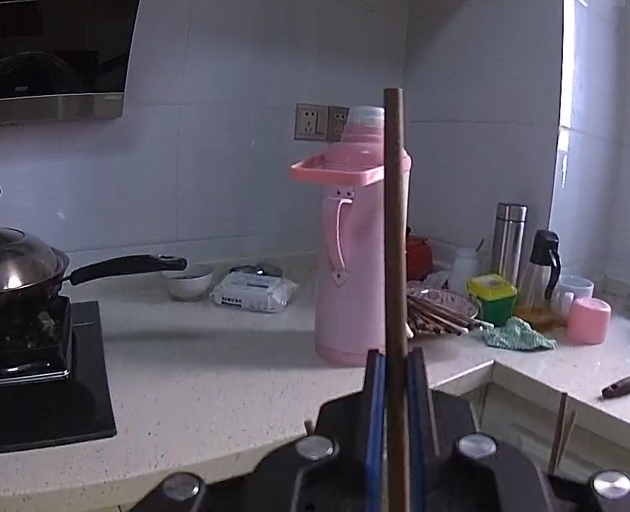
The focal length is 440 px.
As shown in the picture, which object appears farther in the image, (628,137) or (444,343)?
(628,137)

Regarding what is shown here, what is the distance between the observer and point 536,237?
28.98 inches

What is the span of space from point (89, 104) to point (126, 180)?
0.20 m

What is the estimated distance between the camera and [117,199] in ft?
2.93

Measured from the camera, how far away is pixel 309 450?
0.269 ft

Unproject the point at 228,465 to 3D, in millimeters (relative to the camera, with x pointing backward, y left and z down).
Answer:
(-441, 105, 231)

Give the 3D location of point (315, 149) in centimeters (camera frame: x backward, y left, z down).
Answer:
(-108.8, 0.5, -26.9)

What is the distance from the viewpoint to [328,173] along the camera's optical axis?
53.0 centimetres

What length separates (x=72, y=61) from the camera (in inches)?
25.43

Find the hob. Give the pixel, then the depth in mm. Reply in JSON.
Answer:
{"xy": [87, 398], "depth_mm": 506}

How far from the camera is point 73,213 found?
0.85 meters

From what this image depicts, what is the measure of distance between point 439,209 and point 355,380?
605 millimetres

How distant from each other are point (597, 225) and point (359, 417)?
42.26 inches

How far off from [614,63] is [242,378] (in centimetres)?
109.7

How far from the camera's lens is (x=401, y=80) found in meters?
1.15

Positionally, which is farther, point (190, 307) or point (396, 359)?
point (190, 307)

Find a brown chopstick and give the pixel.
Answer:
[396, 243]

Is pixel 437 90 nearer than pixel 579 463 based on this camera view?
No

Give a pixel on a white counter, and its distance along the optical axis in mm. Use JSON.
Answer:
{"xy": [229, 376], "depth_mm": 603}

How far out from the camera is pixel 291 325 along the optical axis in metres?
0.78
